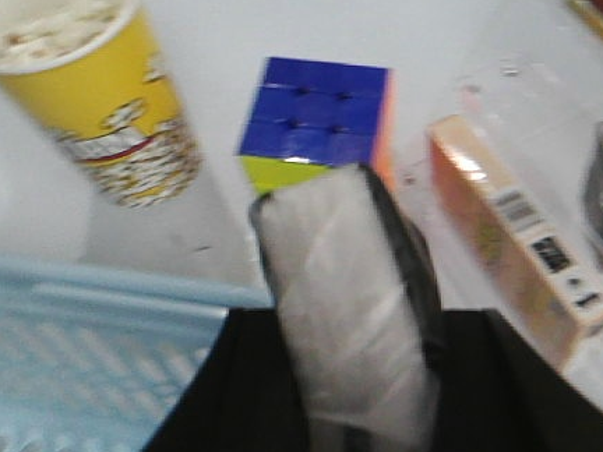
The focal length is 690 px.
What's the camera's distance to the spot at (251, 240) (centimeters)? 51.2 cm
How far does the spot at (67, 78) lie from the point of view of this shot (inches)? 15.4 in
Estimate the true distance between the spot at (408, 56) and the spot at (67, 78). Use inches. 11.8 in
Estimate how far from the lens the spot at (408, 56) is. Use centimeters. 58.1 cm
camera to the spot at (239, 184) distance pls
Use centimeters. 53.8 cm
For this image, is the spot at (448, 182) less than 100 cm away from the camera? Yes
